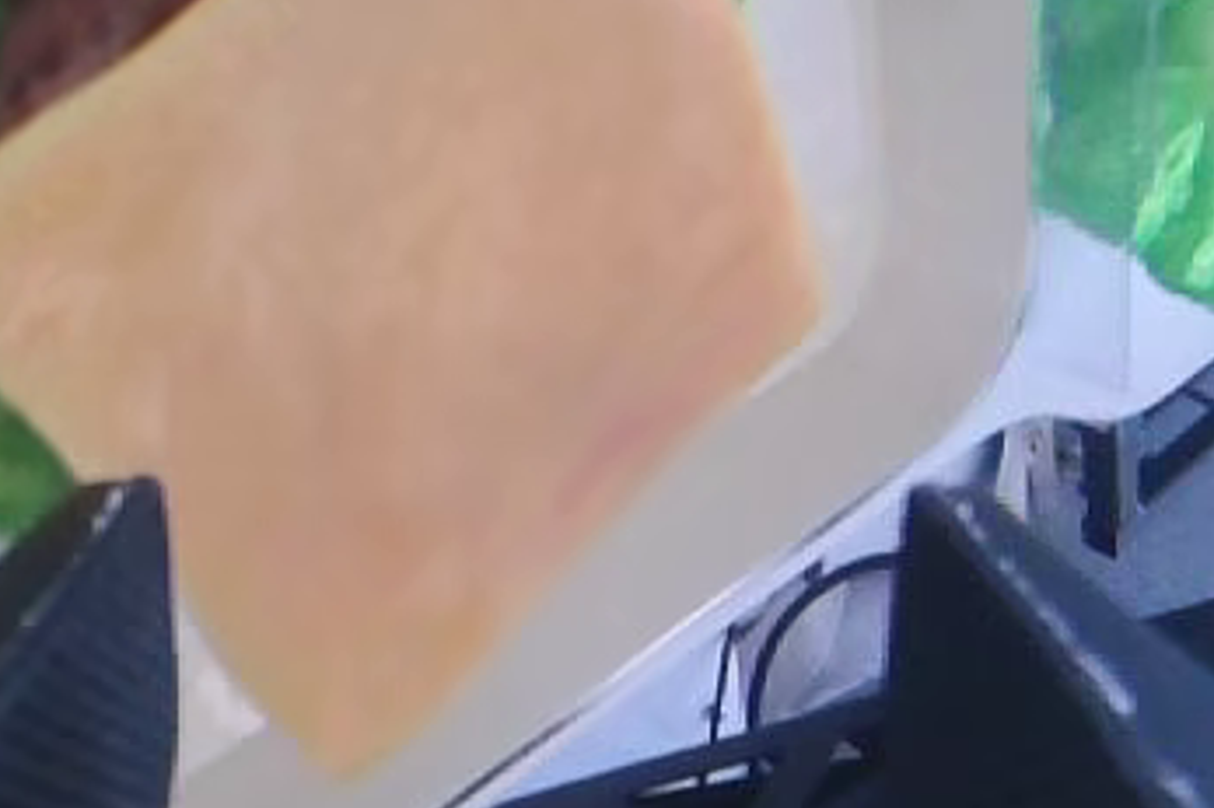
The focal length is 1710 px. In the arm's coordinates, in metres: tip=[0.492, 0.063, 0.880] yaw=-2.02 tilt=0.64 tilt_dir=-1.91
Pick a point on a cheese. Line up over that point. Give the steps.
Cheese: pixel (400, 218)
Going straight down, the gripper lands at: (221, 338)
Offset right in the image ≈ 0.020 m
Offset up in the image ≈ 0.007 m
Image right, in the arm's axes = (cos(yaw), sin(yaw)) = (cos(-2.02), sin(-2.02)) = (-0.434, -0.901)
Image up, in the arm's axes = (-sin(yaw), cos(yaw)) = (0.901, -0.434)
Move = offset right × image right + offset up × image up = 0.020 × (-0.434, -0.901) + 0.007 × (0.901, -0.434) = (-0.002, -0.021) m
Goal = tip + move = (0.492, 0.063) + (-0.002, -0.021) = (0.490, 0.042) m
Length of the move = √((-0.002)² + (-0.021)²) = 0.021 m
Lined up to begin with (within 0.02 m)? 0.021 ≥ 0.02, so no
